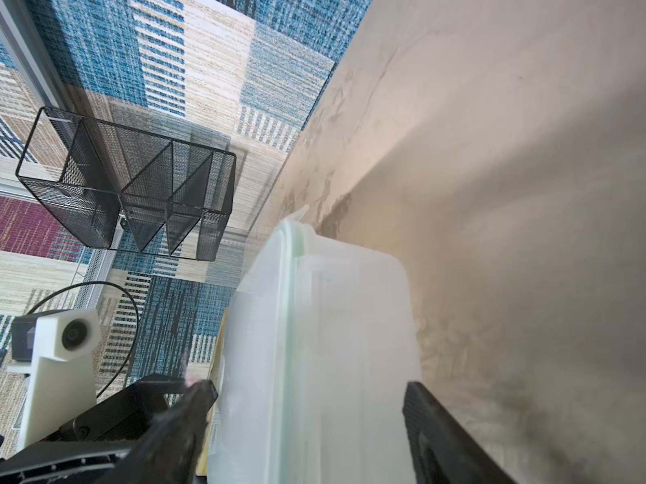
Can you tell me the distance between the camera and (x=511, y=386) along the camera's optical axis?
101mm

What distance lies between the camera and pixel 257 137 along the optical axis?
1.672ft

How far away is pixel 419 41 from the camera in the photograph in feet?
0.611

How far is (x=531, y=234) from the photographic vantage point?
0.339 feet

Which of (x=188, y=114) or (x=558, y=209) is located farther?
(x=188, y=114)

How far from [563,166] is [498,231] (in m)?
0.028

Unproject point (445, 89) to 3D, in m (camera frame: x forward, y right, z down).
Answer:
(0.156, 0.067, -0.079)

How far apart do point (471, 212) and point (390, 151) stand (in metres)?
0.084

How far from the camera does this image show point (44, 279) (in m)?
0.661

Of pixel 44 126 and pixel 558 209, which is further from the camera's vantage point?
pixel 44 126

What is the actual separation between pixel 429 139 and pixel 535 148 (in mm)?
61

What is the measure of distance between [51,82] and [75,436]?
454 millimetres

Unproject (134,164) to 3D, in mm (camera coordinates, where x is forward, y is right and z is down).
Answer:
(592, -427, -165)

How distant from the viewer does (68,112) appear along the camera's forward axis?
41.1cm

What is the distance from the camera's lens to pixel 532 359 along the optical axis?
9.6 cm

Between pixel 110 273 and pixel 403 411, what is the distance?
0.871 meters

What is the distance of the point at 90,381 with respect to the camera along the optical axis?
0.208 meters

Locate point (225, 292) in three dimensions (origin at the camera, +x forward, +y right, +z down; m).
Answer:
(0.851, -0.310, 0.148)

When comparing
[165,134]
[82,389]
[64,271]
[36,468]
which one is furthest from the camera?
[64,271]

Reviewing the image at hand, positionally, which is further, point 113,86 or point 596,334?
point 113,86

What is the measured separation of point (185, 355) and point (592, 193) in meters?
0.875

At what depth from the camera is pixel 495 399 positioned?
104mm

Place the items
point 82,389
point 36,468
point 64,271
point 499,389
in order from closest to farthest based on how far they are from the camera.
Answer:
point 499,389
point 36,468
point 82,389
point 64,271
